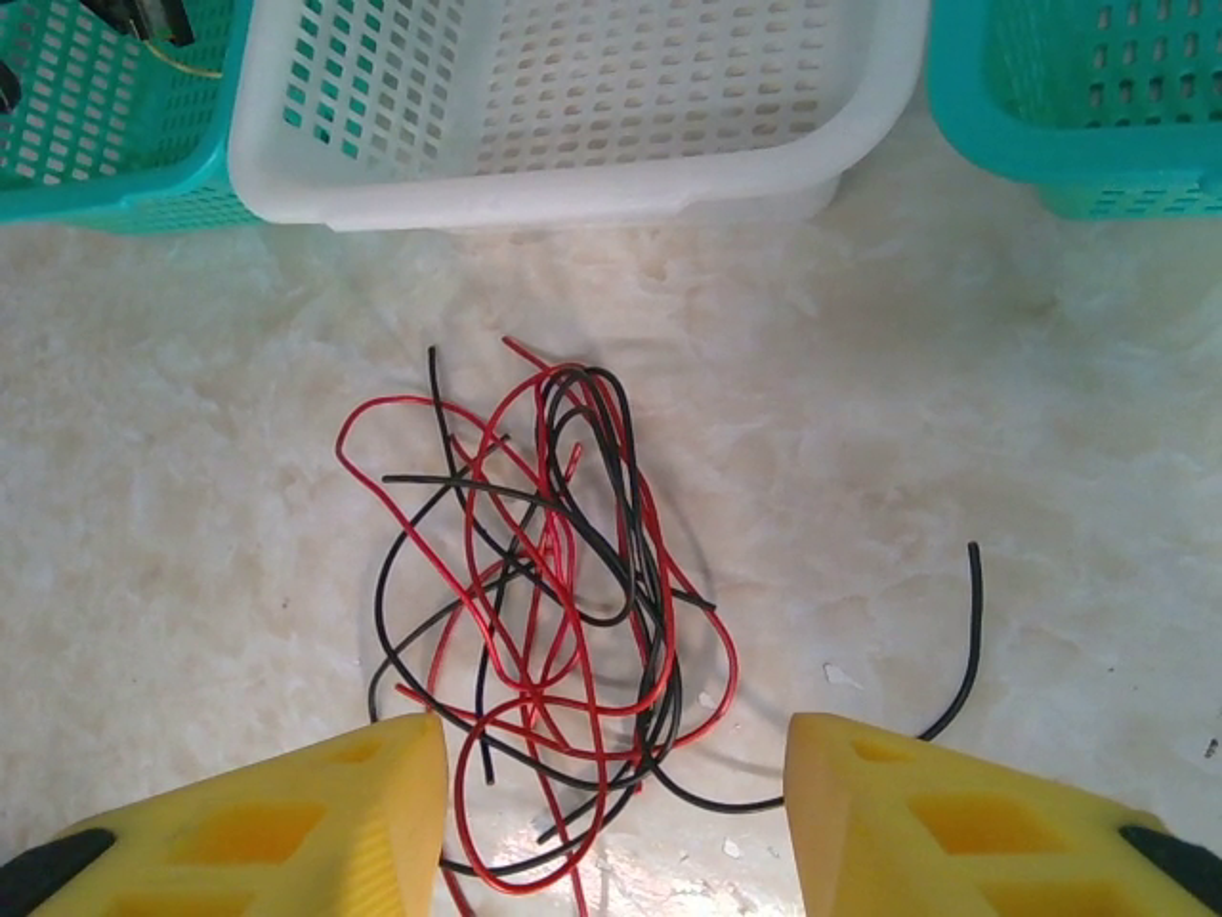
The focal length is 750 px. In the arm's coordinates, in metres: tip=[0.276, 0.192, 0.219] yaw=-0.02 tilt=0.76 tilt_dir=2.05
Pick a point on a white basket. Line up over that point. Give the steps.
White basket: at (392, 113)
Where the gripper would land: (847, 659)
Error right in the picture ~ -0.184 m
Error up in the picture ~ 0.251 m
Picture right, in the arm's axes = (cos(yaw), sin(yaw)) = (cos(-0.02), sin(-0.02)) = (1.000, -0.020)
Picture up, in the arm's axes = (-sin(yaw), cos(yaw)) = (0.020, 1.000)
Move = error right * picture right + error up * picture up = -0.184 * (1.000, -0.020) + 0.251 * (0.020, 1.000) = (-0.179, 0.255) m
Goal = tip + move = (0.276, 0.192) + (-0.179, 0.255) = (0.097, 0.447) m
Length of the move = sqrt((-0.179)**2 + 0.255**2) = 0.312 m
Lined up before moving (within 0.02 m)? 0.312 >= 0.02, so no
